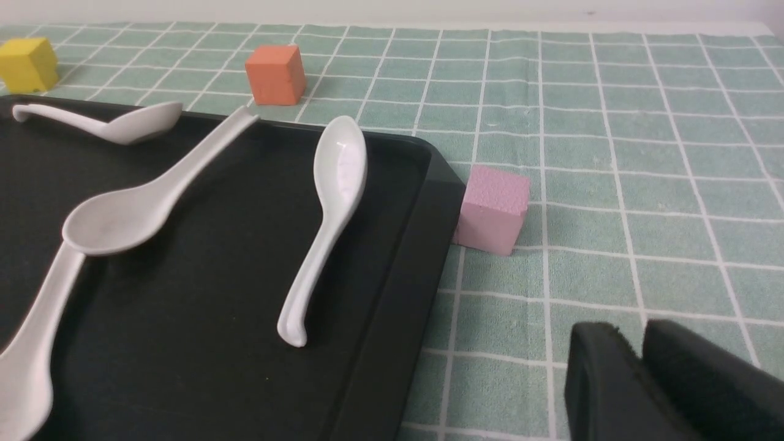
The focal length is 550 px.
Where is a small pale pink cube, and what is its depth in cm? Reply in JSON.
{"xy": [493, 209], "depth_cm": 28.9}
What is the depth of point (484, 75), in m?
0.474
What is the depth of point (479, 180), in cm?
30.0
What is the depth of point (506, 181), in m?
0.301
